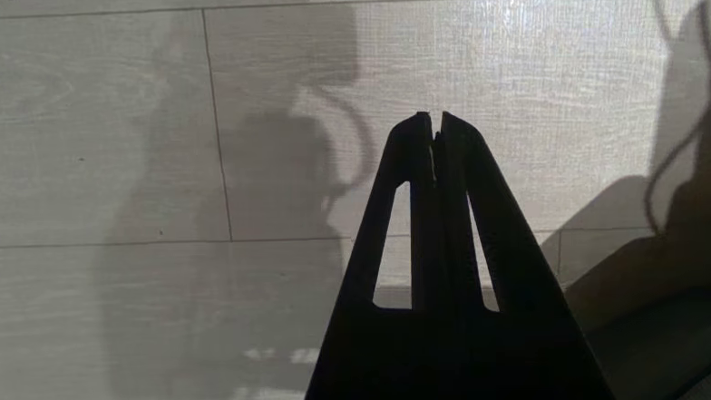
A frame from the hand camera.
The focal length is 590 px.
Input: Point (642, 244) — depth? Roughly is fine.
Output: Roughly 50 centimetres.
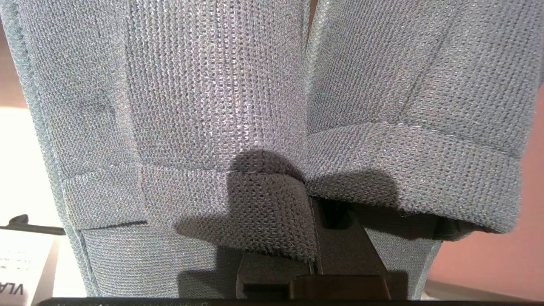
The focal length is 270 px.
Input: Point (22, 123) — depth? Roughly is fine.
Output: Roughly 66 centimetres.
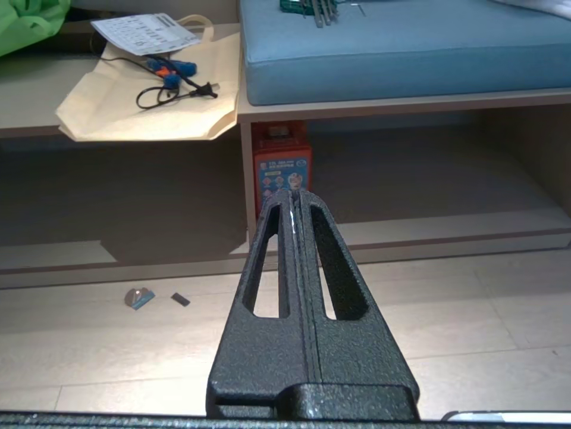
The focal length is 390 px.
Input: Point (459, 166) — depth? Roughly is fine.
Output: Roughly 114 centimetres.
